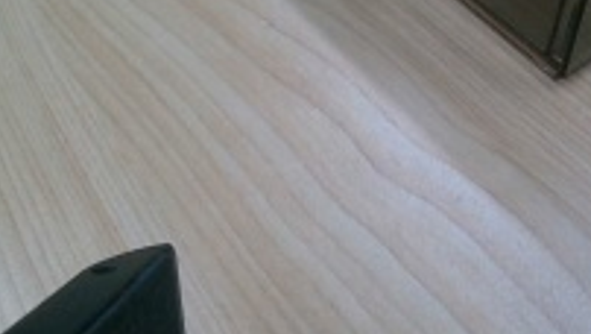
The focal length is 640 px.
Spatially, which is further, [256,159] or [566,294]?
[256,159]

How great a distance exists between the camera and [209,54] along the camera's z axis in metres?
0.215

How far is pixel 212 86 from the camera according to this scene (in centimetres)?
20.7

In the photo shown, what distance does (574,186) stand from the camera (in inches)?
6.53

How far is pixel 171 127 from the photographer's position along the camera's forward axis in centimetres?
20.0

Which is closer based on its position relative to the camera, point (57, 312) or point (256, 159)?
point (57, 312)

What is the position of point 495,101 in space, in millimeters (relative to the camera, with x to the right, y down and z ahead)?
(60, -20, 187)

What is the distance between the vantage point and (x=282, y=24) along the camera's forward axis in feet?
0.715

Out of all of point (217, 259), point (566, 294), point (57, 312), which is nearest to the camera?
point (57, 312)

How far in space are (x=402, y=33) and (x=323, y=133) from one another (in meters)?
0.046

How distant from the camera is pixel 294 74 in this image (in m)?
0.205

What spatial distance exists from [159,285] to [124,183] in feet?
0.356

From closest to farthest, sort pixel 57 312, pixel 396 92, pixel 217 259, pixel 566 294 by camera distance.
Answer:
pixel 57 312, pixel 566 294, pixel 217 259, pixel 396 92

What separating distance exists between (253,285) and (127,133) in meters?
0.066

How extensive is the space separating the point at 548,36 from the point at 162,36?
0.406 ft

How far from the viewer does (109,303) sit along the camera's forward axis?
0.078m

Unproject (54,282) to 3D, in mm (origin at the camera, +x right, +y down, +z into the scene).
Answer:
(-61, 30, 176)

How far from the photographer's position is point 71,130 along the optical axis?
0.206 m

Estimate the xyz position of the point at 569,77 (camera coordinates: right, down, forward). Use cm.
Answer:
(8.4, -2.8, 18.8)

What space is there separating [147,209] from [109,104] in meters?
0.043

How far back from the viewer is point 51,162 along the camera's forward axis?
0.655 feet

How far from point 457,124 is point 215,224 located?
7.5cm

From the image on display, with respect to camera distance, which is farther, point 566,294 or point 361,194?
point 361,194
